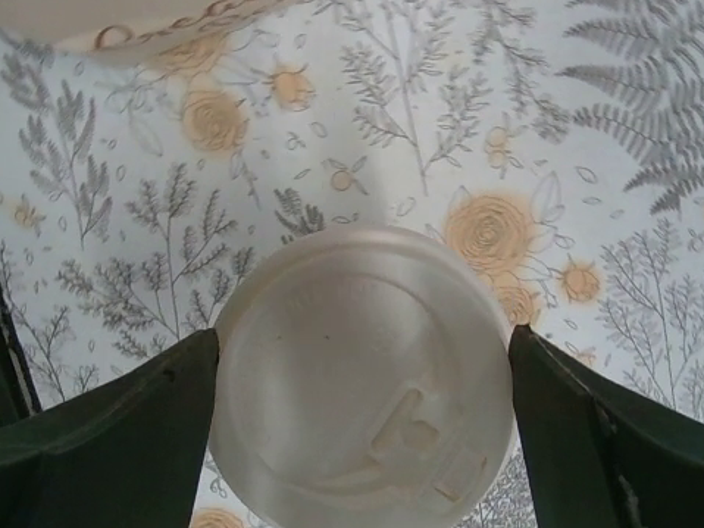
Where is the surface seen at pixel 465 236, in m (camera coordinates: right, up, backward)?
(0.056, 0.014, -0.284)

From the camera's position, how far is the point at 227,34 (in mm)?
258

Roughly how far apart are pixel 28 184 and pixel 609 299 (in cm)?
28.9

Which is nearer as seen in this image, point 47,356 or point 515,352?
point 515,352

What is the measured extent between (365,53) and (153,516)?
21.6 centimetres

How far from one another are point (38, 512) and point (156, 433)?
0.119 feet

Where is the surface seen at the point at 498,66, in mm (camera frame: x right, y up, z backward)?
(69, 92, -267)

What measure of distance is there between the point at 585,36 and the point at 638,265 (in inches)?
4.61

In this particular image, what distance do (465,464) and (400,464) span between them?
0.017 metres

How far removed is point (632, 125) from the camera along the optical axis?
0.276m

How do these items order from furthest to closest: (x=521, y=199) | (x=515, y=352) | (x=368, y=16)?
(x=521, y=199) > (x=368, y=16) > (x=515, y=352)

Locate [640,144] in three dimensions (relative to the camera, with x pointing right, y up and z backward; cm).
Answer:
(14.2, 5.9, -27.8)

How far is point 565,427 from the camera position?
0.104m

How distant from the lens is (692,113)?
27.6 centimetres

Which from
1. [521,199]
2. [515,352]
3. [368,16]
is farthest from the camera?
[521,199]

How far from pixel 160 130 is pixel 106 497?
20.9 cm

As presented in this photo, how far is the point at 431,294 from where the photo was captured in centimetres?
14.8

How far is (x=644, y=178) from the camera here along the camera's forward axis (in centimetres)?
28.2

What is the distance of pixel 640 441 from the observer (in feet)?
0.252

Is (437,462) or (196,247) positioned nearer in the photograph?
(437,462)

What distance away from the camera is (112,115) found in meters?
0.263

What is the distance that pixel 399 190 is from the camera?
27.7cm

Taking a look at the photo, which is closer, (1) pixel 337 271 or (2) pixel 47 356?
(1) pixel 337 271
